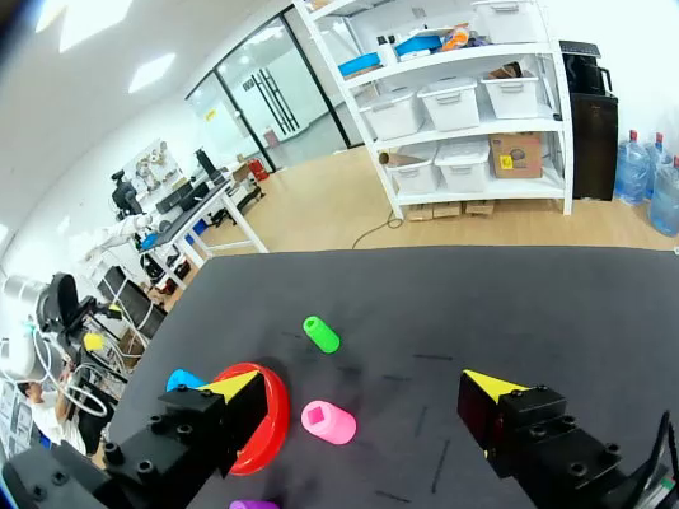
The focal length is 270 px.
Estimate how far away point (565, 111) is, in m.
0.815
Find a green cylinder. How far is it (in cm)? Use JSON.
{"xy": [323, 335], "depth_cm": 32.7}
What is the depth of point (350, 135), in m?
3.171
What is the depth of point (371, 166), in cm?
258.4
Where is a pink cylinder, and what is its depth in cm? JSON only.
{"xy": [326, 420], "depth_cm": 22.9}
